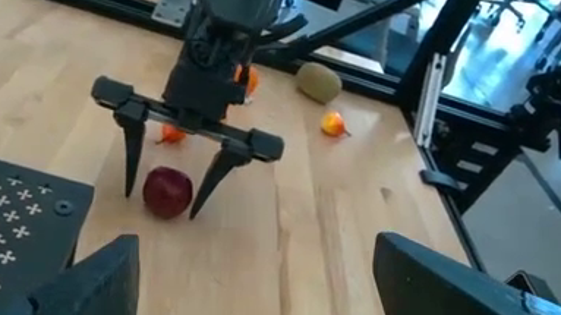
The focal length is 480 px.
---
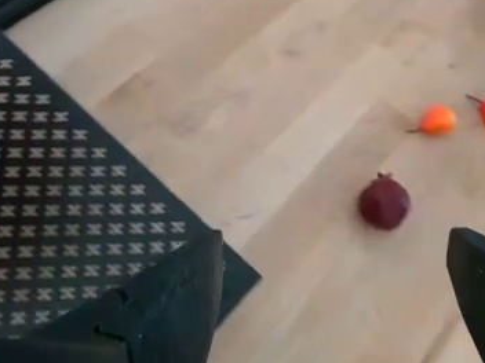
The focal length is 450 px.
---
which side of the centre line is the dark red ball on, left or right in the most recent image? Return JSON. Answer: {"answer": "right"}
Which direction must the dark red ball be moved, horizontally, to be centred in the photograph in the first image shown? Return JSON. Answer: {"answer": "right"}
